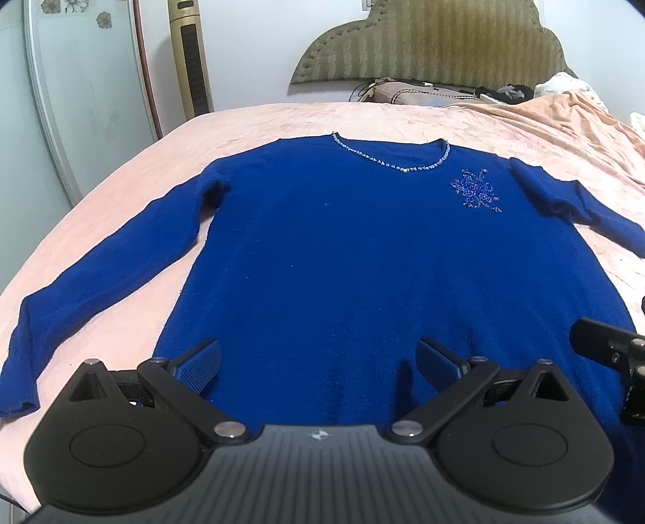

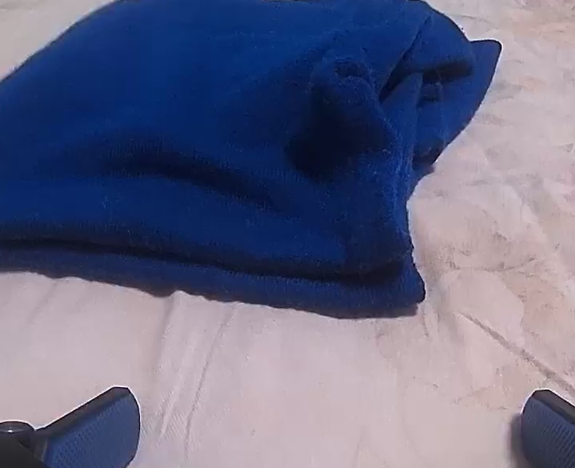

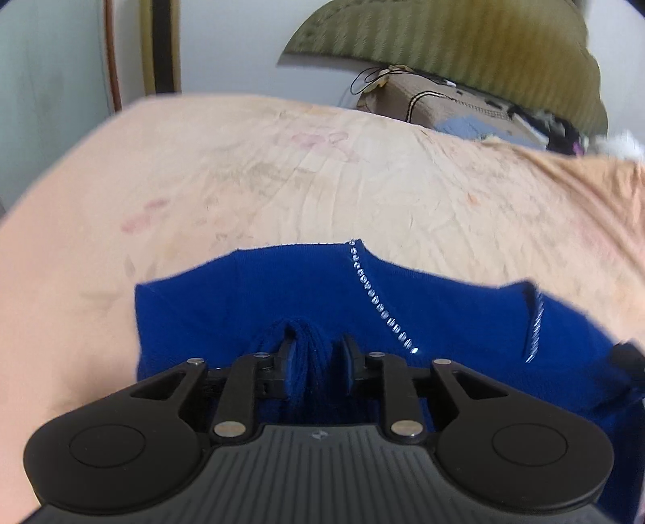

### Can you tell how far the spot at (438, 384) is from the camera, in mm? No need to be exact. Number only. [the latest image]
82

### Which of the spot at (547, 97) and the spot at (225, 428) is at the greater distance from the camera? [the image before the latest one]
spot at (547, 97)

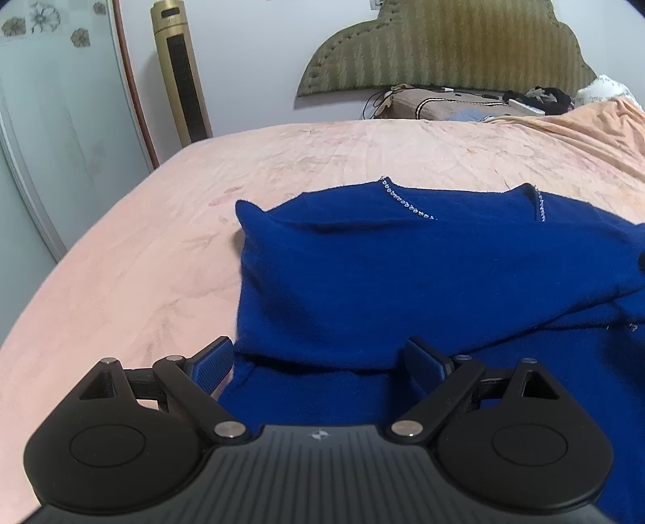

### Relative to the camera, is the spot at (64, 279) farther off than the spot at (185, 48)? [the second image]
No

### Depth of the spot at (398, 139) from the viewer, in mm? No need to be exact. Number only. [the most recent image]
462

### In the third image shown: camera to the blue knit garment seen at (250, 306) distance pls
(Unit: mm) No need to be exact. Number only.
183

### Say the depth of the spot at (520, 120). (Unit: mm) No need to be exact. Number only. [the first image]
560

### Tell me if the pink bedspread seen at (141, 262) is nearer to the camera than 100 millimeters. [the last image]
No

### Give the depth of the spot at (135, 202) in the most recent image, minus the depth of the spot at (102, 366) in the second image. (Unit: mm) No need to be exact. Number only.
239

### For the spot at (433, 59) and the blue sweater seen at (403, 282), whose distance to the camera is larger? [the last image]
spot at (433, 59)

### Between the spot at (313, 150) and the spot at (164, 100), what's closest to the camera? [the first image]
spot at (313, 150)

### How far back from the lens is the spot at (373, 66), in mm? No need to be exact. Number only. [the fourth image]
1089

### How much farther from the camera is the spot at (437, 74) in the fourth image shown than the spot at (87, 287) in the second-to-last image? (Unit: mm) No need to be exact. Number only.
937

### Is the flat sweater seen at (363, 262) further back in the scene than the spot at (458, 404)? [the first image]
Yes

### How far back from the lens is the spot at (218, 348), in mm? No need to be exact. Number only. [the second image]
167

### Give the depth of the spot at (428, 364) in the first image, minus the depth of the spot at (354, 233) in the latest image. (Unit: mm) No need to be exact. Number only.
-120

